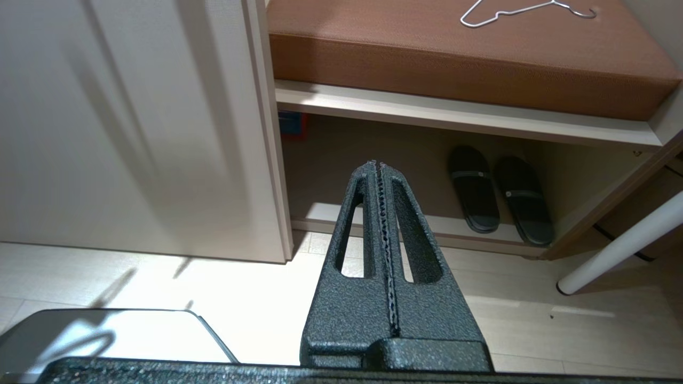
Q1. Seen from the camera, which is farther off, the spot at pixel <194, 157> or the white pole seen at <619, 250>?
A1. The white pole seen at <619, 250>

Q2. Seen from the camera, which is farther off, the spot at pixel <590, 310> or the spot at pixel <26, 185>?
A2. The spot at pixel <590, 310>

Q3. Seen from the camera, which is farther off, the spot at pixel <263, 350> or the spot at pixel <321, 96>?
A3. The spot at pixel <263, 350>

